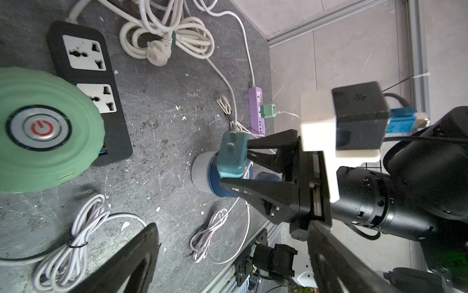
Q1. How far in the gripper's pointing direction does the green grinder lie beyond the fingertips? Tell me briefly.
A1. Still 4.7 centimetres.

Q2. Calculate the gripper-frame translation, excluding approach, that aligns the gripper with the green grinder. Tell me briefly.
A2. Roughly 12.9 centimetres to the left and 4.7 centimetres up.

